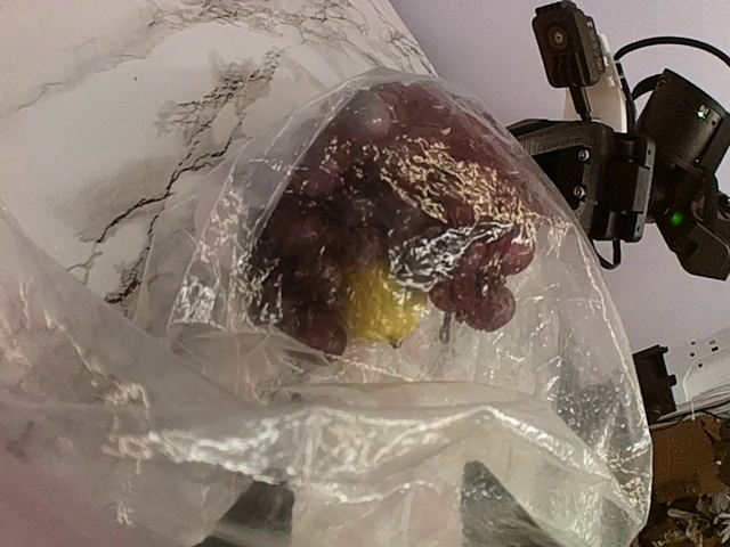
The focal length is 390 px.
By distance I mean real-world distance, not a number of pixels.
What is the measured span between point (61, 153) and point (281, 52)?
169 millimetres

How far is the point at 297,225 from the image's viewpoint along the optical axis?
0.431 ft

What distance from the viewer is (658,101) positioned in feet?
0.67

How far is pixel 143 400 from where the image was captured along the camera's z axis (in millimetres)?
99

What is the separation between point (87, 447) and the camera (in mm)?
83

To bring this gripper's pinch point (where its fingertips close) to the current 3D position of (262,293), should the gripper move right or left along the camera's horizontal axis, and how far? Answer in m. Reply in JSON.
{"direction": "left", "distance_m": 0.039}

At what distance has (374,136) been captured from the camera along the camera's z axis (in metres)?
0.13

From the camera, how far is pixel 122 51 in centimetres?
12.7

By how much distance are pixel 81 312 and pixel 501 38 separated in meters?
0.61

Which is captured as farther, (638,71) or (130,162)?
(638,71)

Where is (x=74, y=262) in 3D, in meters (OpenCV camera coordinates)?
(-0.095, -0.006, 0.097)

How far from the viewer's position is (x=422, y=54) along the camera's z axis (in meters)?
0.50

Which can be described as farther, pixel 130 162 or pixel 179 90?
pixel 179 90

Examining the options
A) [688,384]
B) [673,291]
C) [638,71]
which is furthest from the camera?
[673,291]

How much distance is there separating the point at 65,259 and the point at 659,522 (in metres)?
3.57

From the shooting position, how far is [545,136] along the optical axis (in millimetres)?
183

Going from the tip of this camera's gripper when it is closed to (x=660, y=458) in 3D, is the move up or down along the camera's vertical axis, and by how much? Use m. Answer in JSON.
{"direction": "down", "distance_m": 1.094}

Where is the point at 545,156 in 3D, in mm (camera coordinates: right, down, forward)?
(102, -73, 202)

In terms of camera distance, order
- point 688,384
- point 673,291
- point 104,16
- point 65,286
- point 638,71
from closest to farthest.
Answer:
point 65,286, point 104,16, point 688,384, point 638,71, point 673,291

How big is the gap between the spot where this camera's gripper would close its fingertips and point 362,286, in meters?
0.07

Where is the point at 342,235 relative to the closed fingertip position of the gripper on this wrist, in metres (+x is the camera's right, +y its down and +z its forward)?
(-0.011, -0.069, 0.039)

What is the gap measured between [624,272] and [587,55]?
1.626 ft

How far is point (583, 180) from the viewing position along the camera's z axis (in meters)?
0.19

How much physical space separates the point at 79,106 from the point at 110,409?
0.11m

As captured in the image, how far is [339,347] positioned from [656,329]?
67.5cm

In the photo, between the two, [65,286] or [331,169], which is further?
[331,169]

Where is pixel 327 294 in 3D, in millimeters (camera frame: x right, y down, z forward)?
(-15, 5, 133)
